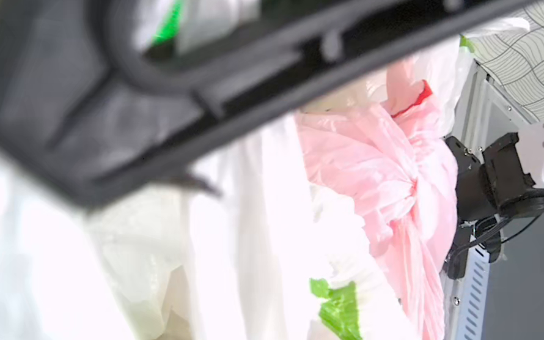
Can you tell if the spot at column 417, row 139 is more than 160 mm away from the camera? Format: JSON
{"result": true}
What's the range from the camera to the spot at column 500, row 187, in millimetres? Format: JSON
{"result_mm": 471}
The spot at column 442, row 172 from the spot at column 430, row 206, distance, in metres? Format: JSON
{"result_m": 0.027}
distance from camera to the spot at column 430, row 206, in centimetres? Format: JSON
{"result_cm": 26.6}
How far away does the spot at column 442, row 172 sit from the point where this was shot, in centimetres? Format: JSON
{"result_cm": 27.8}
